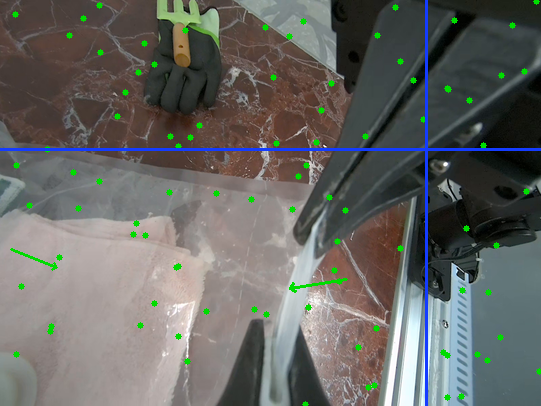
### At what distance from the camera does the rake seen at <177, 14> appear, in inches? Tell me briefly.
About 15 inches from the camera.

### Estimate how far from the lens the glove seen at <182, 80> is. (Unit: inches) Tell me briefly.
About 13 inches from the camera.

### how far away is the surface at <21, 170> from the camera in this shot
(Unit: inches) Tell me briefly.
9 inches from the camera.

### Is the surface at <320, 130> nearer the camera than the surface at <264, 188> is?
No.

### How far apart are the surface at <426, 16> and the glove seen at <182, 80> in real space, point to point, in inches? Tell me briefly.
Approximately 14 inches.

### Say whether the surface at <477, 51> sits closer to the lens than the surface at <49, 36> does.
Yes.

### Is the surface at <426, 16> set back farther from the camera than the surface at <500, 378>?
No.

